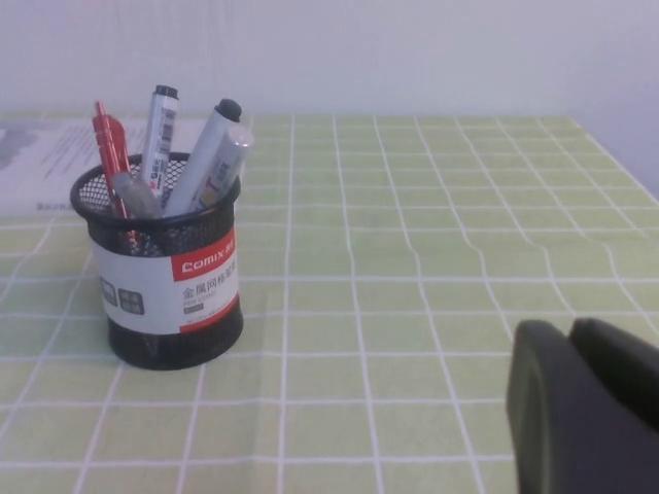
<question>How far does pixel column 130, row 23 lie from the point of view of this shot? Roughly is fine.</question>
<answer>70 cm</answer>
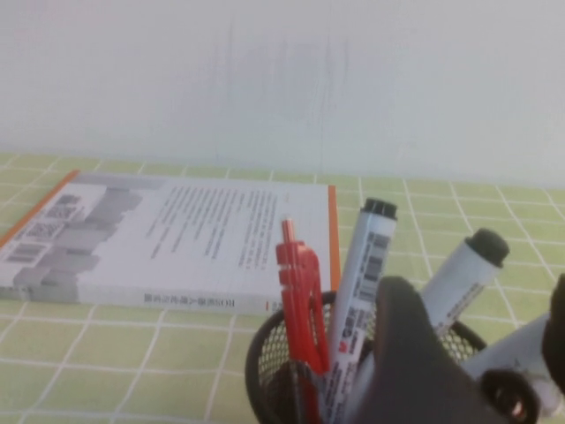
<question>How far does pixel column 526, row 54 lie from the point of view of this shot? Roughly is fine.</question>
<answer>53 cm</answer>
